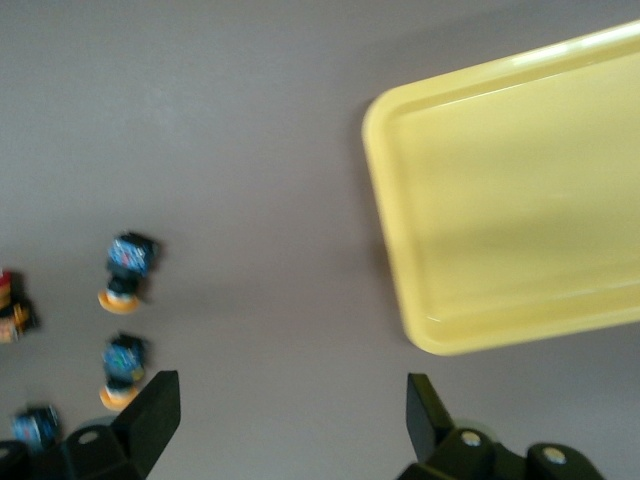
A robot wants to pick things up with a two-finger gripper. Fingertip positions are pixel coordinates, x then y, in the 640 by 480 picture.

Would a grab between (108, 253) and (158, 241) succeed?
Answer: Yes

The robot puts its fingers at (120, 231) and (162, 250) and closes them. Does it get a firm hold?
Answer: Yes

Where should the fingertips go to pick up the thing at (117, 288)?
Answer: [[103, 241], [158, 294]]

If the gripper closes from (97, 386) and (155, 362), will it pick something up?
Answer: Yes

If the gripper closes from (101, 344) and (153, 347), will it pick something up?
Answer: Yes

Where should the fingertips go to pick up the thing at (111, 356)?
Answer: [[101, 362], [152, 377]]

